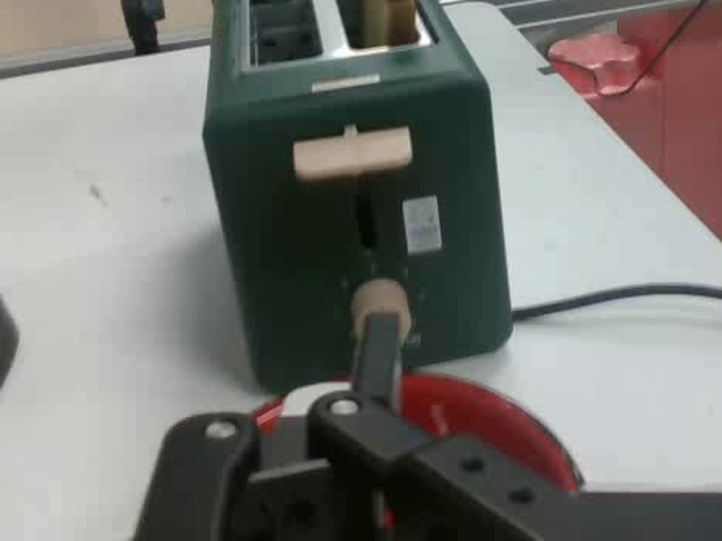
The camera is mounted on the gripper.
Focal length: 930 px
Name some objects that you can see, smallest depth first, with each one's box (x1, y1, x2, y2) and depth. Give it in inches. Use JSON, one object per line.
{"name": "red plate", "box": [255, 374, 583, 492], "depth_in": 15.6}
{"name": "pink plastic stool", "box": [549, 34, 663, 175], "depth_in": 51.8}

